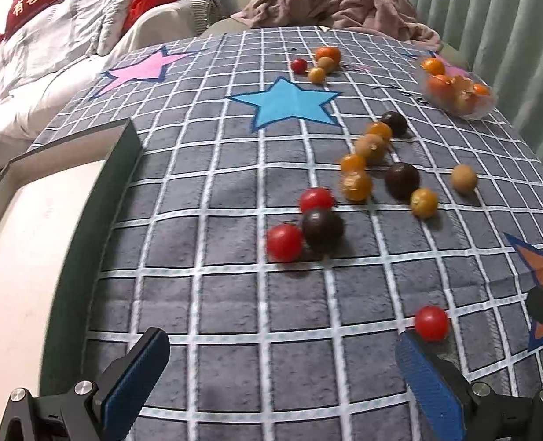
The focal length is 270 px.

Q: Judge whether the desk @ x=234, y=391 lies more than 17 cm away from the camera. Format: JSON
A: {"answer": false}
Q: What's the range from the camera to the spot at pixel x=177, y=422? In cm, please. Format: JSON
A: {"answer_cm": 10.4}
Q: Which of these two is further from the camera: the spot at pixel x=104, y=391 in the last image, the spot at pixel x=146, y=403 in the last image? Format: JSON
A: {"answer": "spot at pixel x=146, y=403 in the last image"}
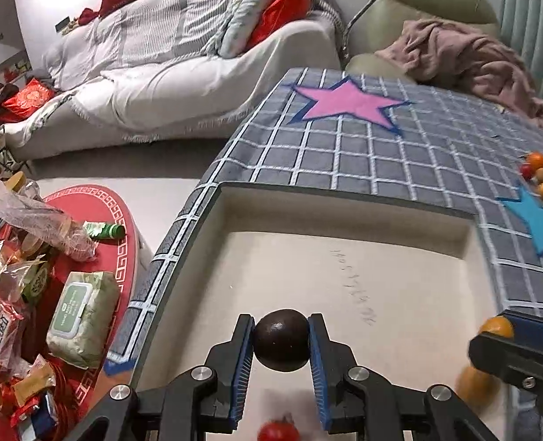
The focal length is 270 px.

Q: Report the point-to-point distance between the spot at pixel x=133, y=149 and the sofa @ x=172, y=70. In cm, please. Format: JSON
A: {"answer_cm": 61.8}
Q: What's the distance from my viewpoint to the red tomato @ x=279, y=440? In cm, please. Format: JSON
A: {"answer_cm": 9.6}
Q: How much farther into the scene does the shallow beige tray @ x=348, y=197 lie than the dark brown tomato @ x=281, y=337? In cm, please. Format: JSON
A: {"answer_cm": 9.4}
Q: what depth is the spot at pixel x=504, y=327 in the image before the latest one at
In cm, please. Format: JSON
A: {"answer_cm": 12.0}
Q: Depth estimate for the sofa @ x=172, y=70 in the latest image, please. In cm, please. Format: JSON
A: {"answer_cm": 97.4}
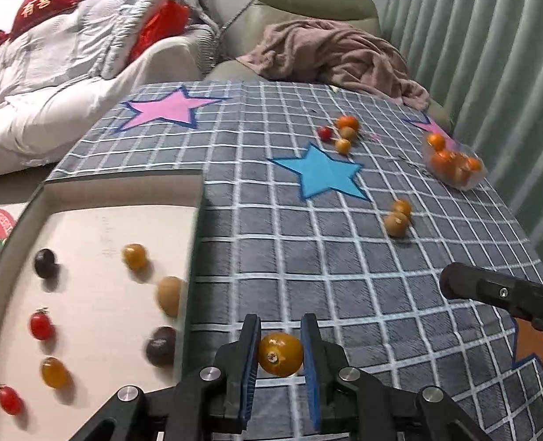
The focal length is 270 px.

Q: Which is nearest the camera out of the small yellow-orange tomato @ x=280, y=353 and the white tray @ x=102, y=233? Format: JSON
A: {"answer": "small yellow-orange tomato"}
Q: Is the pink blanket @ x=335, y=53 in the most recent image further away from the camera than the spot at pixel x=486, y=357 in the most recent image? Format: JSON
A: {"answer": true}
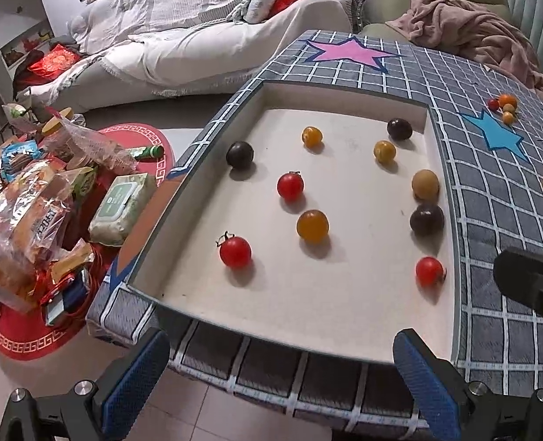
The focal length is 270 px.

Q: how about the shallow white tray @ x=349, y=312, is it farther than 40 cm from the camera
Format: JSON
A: {"answer": false}
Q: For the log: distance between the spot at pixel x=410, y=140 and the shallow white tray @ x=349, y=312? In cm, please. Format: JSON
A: {"answer_cm": 21.0}
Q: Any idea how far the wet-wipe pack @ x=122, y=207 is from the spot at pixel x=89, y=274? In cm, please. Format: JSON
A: {"answer_cm": 13.3}
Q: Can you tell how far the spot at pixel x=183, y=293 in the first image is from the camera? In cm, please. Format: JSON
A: {"answer_cm": 14.9}
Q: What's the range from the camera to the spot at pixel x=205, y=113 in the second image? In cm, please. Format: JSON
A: {"answer_cm": 99.3}
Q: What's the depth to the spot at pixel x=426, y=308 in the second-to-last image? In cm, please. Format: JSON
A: {"answer_cm": 20.4}
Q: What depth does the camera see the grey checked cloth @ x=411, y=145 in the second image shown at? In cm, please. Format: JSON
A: {"answer_cm": 29.6}
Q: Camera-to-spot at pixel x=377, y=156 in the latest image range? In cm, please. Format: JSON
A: {"answer_cm": 23.8}
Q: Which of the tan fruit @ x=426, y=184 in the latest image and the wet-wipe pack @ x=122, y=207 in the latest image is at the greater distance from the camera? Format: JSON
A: {"answer": "wet-wipe pack"}
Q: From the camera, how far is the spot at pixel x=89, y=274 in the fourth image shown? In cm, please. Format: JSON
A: {"answer_cm": 37.4}
